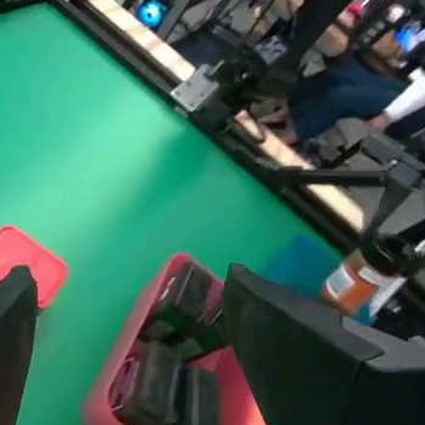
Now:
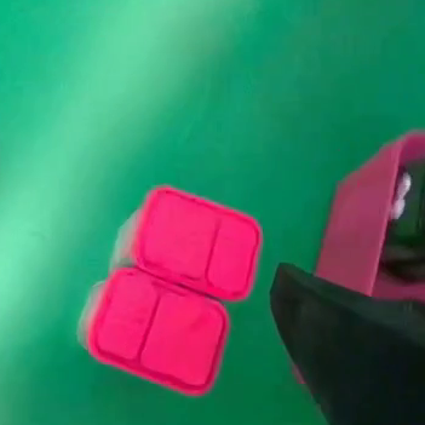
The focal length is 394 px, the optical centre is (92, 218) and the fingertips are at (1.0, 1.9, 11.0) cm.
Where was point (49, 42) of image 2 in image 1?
out of view
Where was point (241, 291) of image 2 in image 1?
[43, 300]
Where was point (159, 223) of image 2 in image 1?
out of view
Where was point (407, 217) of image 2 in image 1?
[166, 298]
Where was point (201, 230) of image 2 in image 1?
[27, 256]
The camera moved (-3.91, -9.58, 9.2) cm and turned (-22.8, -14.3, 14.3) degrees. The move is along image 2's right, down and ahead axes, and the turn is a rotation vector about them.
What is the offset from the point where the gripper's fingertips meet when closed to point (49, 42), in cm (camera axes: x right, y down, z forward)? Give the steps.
Same point in image 1: out of view, so can't triangulate
Depth ≈ 32.0 cm
Right of the camera = (x − centre x) × depth / focal length = (49 − 92) × 32.0 / 394 = -3.5 cm
Down from the camera = (y − centre y) × depth / focal length = (42 − 218) × 32.0 / 394 = -14.3 cm
Offset = (right, down, depth) − fingertips = (-3.5, -14.3, 32.0) − (1.0, 1.9, 11.0) = (-4.5, -16.2, 21.0) cm
Would closing now pinch that exact spot? no
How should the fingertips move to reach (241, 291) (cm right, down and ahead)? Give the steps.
Same point in image 1: (43, 300)
Lens distortion: small
Corrected for the turn = (43, 300) rotated by (22.8, 14.3, -14.3) degrees = (144, 139)
Disparity in y = 139 − 291 = -152 px
Pixels from centre = 139 − 218 = -79 px
Depth = (focal length × move down − pixels from centre × move ahead) / disparity = (394 × (-9.58) − (-79) × 9.2) / (-152) = (-3774.52 − (-726.8)) / (-152) = -3047.72 / (-152) = 20.1 cm
Right of the camera = (x − centre x) × depth / focal length = (241 − 92) × 20.1 / 394 = 7.6 cm
Down from the camera = (y − centre y) × depth / focal length = (291 − 218) × 20.1 / 394 = 3.7 cm
Offset = (right, down, depth) − fingertips = (7.6, 3.7, 20.1) − (1.0, 1.9, 11.0) = (6.6, 1.8, 9.1) cm
Would closing now pinch that exact spot? no
